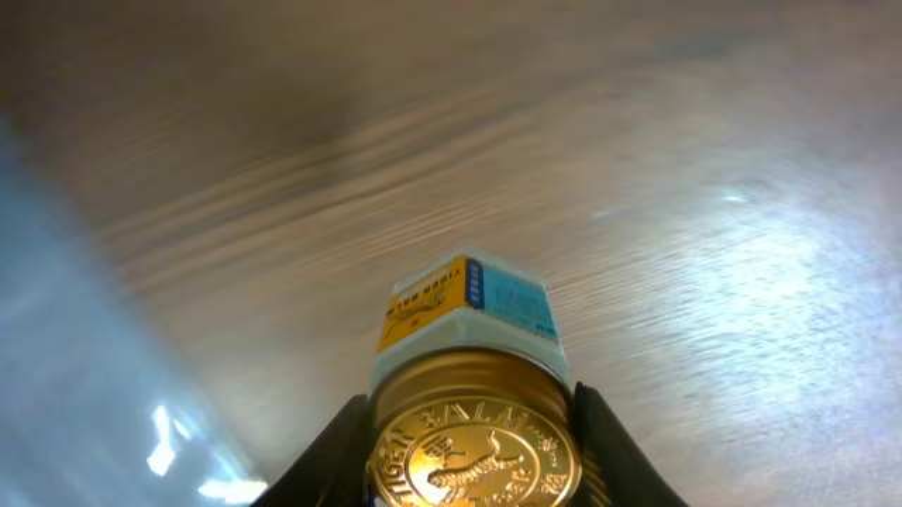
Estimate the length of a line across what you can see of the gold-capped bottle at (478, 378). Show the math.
Real size ≈ 3.7 cm
Edge pixels: (372, 378), (567, 378)
Size in pixels = 567 - 372 = 195 px
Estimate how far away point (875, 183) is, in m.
0.196
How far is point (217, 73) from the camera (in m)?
0.196
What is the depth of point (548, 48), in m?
0.185
